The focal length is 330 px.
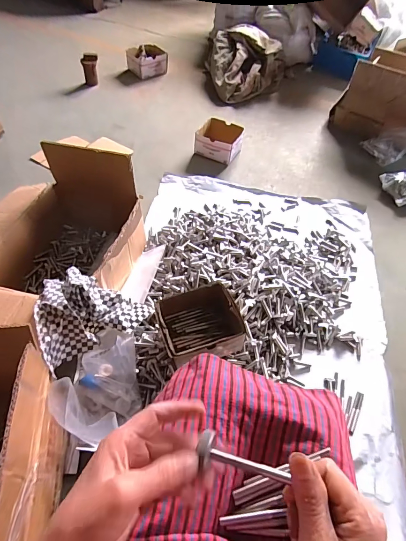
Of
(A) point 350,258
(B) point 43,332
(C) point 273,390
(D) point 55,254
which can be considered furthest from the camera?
(A) point 350,258

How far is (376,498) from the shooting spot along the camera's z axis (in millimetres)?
633

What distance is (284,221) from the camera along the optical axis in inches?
42.99

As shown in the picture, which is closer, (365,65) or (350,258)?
(350,258)

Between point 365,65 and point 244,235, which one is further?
point 365,65

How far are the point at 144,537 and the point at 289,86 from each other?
74.25 inches

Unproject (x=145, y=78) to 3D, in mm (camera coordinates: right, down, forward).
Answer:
(-288, -956, 1648)

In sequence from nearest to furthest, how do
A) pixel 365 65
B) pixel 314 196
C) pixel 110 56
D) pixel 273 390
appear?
pixel 273 390 → pixel 314 196 → pixel 365 65 → pixel 110 56

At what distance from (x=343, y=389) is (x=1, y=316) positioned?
0.743 meters

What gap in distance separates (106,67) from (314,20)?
3.744ft

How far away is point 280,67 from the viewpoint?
172.8 centimetres

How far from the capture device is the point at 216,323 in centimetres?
70.8

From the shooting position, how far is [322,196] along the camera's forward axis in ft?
3.975

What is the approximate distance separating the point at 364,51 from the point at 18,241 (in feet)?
6.325

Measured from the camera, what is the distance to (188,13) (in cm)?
214.2

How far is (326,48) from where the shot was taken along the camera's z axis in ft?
5.997

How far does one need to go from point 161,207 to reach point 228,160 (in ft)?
1.120

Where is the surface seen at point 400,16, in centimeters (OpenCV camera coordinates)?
(99.6, -128.1, 166.8)

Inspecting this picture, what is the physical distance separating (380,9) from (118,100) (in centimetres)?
141.0

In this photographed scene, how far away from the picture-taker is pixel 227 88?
1531mm

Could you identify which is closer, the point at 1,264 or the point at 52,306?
the point at 52,306

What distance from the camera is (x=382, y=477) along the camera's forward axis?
25.83 inches

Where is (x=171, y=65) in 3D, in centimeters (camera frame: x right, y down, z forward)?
(-16.6, -108.7, 175.9)
